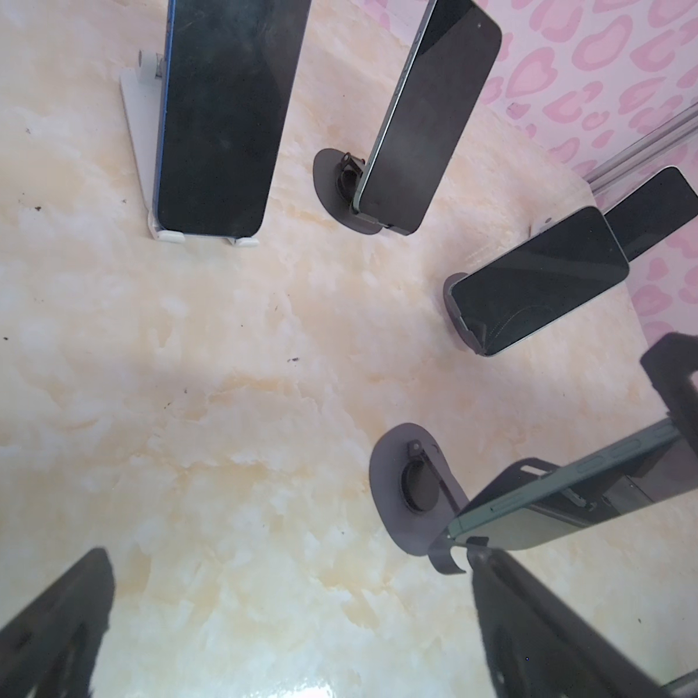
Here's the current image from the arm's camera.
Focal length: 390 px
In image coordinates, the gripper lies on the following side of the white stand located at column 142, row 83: right.
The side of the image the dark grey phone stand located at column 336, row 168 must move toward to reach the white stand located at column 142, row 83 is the left.
